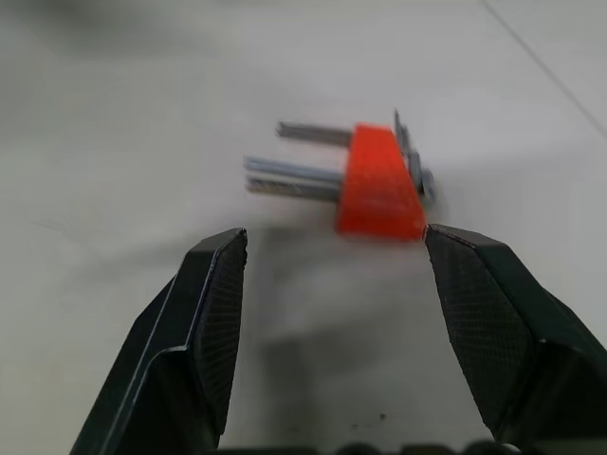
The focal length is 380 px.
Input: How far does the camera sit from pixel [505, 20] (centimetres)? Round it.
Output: 22 cm
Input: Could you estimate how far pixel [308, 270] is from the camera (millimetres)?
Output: 119 mm
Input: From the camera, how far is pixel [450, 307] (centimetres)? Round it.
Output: 9 cm
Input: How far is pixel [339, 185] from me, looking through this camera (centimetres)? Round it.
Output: 14 cm
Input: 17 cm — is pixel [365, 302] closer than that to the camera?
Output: yes
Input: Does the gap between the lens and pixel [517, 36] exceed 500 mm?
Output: no
